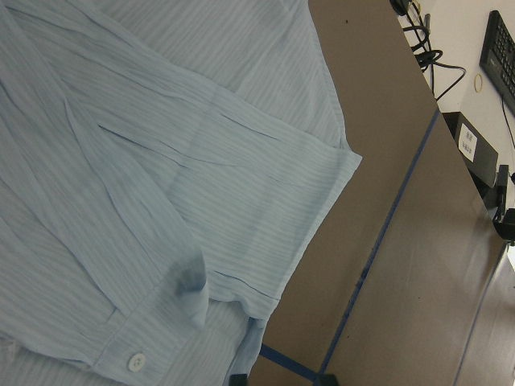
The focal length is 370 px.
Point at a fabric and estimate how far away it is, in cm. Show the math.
Position in the image: (158, 196)
Opposite edges: (33, 351), (188, 70)
Span in the image = √((188 − 33)² + (351 − 70)²) = 321 px
Physical span ≈ 20.7 cm
Depth = focal length × physical span / span in the image = 370 × 20.7 / 321 = 23.9 cm
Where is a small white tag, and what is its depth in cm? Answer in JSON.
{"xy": [467, 142], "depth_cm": 70.1}
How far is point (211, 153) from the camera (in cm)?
29.1
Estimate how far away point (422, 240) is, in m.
0.538
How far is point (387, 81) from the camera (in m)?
0.448
